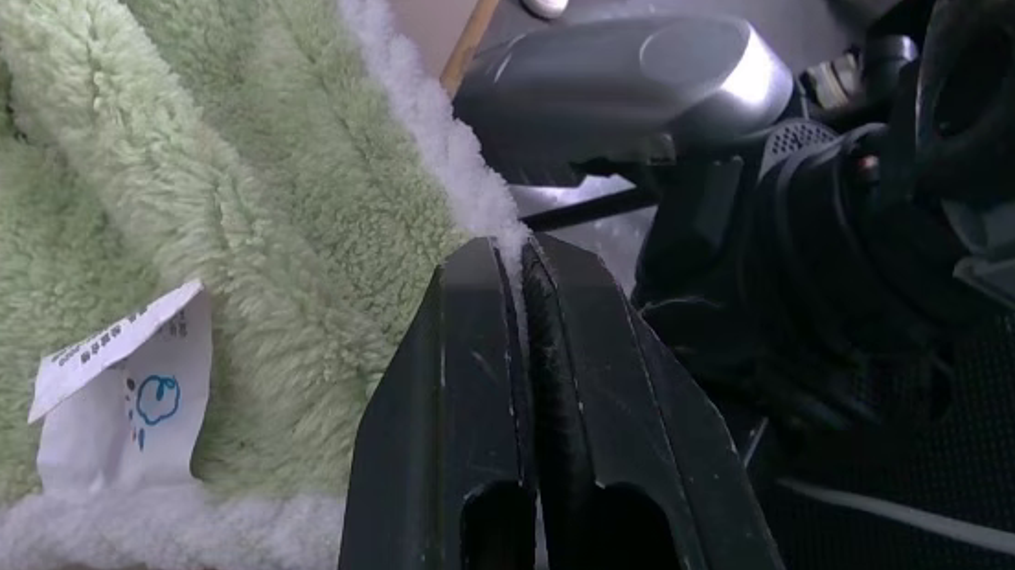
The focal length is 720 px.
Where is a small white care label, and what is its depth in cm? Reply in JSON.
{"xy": [122, 396], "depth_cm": 9.4}
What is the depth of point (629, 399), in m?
0.07
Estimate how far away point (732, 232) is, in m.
0.24
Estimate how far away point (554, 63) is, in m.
0.44
